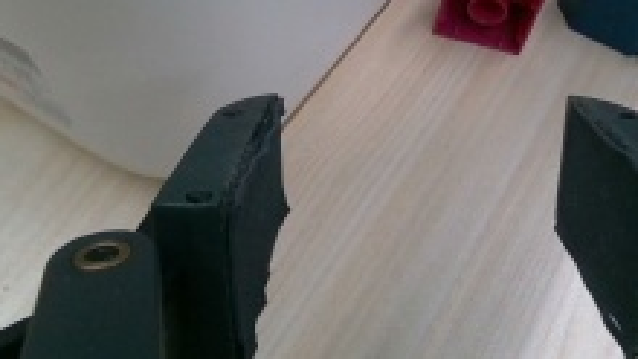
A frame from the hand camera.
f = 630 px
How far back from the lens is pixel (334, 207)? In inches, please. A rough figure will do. 7 inches.
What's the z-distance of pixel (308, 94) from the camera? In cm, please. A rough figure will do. 19 centimetres.
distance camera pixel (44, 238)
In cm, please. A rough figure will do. 18 centimetres.
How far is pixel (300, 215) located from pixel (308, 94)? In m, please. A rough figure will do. 0.04 metres.
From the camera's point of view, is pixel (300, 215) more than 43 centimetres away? No.
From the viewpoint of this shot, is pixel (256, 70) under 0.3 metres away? Yes.
